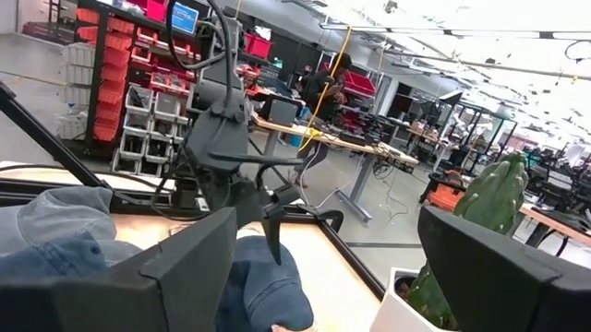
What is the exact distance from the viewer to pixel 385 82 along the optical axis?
18.456 feet

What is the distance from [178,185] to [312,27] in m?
5.292

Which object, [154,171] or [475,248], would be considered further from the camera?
[154,171]

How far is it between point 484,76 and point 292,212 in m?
5.678

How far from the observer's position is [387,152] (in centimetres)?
295.9

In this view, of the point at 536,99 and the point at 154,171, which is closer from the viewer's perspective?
the point at 154,171

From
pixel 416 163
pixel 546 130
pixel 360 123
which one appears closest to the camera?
pixel 416 163

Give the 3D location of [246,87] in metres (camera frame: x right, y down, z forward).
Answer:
(-0.393, -0.621, 2.310)

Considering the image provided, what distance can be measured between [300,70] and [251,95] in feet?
10.273

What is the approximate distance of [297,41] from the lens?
5.145m

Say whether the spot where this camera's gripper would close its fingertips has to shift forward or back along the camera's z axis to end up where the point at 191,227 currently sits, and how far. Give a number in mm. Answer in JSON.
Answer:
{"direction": "back", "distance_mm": 25}

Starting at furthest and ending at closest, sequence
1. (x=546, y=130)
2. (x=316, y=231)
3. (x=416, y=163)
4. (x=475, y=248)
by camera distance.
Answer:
(x=546, y=130), (x=416, y=163), (x=316, y=231), (x=475, y=248)

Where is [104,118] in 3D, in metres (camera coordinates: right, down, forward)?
(-1.502, -0.380, 2.311)

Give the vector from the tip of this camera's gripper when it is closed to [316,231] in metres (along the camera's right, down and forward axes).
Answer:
(0.043, 0.159, 0.706)

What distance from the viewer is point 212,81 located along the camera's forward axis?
393 millimetres

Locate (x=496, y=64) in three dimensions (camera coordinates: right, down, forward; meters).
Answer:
(3.314, -1.713, 4.900)

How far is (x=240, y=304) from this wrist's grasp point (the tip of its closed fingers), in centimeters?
30.2

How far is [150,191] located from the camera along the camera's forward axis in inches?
27.50

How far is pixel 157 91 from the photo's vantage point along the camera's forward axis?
2124 millimetres

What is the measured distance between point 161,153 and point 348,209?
2038 mm

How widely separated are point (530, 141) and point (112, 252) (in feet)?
19.829

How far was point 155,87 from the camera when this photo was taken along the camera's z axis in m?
2.116

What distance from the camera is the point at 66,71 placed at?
2.228 meters

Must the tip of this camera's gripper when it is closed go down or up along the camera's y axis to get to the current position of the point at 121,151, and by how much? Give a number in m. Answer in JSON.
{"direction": "up", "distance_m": 0.127}

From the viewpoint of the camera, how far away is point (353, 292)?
619 millimetres

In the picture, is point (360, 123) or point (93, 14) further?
point (360, 123)

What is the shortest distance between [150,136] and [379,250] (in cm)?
215.0
